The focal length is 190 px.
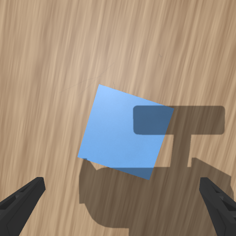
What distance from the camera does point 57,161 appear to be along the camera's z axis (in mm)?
181

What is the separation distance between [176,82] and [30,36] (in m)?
0.130

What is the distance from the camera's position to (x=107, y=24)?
0.163m

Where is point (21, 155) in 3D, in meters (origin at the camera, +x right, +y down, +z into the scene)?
(-0.088, 0.035, 0.184)

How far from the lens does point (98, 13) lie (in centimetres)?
16.2

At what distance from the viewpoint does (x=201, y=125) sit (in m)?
0.164

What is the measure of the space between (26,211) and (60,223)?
0.104 m

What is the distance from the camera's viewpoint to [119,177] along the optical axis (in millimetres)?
177

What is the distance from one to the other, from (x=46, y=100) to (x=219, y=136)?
0.155 meters

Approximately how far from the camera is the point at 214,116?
161mm

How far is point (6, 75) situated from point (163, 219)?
0.191 m

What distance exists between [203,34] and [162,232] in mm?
180

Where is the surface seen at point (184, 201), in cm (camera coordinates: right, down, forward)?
(6.1, 7.7, 17.3)

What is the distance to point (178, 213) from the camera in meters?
0.175

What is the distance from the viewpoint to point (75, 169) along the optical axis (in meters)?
0.180

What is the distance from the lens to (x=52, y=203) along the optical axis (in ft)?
0.613

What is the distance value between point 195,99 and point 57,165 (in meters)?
0.137

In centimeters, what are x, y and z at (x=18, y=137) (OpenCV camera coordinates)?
(-8.9, 1.8, 18.2)
